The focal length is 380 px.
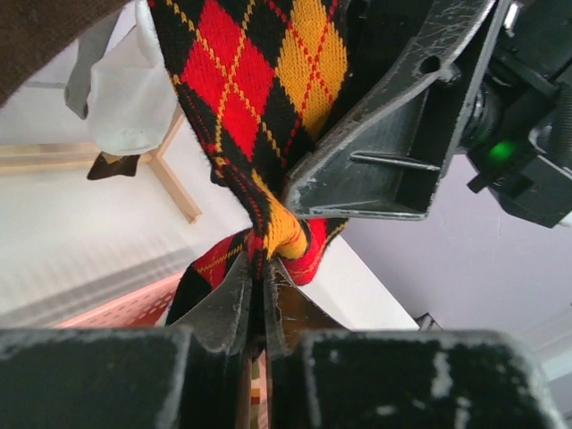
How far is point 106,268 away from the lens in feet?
1.48

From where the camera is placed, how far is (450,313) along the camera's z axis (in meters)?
0.84

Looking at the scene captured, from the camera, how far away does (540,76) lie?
0.732 feet

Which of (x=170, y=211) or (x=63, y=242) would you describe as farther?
(x=170, y=211)

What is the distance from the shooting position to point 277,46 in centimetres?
13.3

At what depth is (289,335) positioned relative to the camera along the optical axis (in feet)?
0.23

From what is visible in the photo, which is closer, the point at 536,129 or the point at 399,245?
the point at 536,129

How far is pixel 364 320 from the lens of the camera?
707 millimetres

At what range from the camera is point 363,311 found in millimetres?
724

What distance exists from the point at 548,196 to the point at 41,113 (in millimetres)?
625

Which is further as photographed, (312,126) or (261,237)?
(312,126)

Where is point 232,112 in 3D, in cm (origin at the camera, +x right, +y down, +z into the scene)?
(-1.8, -3.4, 12.6)

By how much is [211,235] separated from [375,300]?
36.9 centimetres

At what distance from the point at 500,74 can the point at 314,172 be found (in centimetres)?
16.7

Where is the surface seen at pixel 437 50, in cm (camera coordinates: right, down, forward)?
(5.8, -6.3, 15.0)

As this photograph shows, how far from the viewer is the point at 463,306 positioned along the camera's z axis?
0.82m

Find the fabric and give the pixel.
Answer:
[239,80]

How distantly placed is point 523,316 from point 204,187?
0.66 metres
